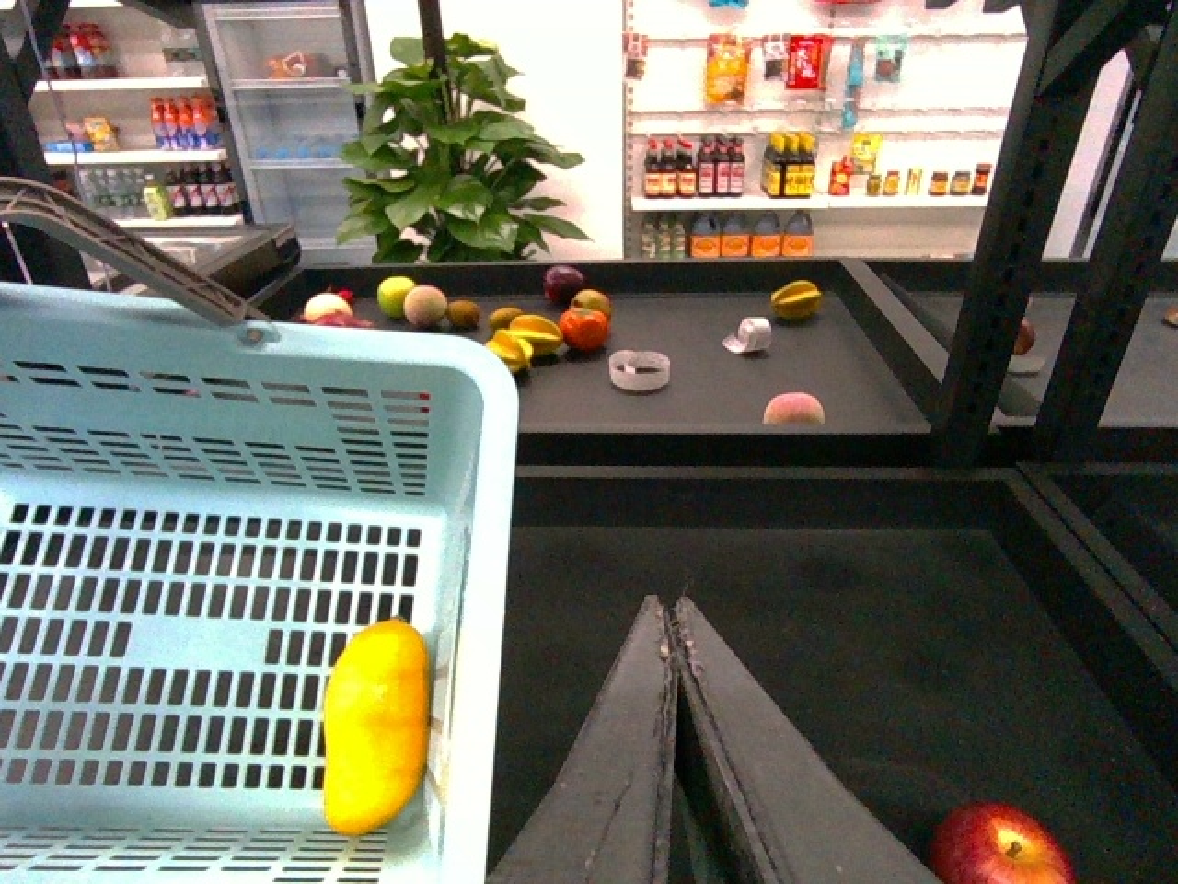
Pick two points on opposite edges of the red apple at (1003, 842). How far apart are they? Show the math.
True span ~ 7.5 cm
Edges: (932, 842), (1057, 842)
Span in pixels = 1057 - 932 = 125 px
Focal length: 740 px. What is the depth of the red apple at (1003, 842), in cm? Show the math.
Distance from the camera = focal length * true span / span in pixels = 740 * 7.5 / 125 = 44.4 cm
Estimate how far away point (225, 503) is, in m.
0.485
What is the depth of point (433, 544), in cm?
49.7
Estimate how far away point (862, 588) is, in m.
0.743
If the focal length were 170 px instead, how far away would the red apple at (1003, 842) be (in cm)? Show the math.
Distance from the camera = focal length * true span / span in pixels = 170 * 7.5 / 125 = 10.2 cm
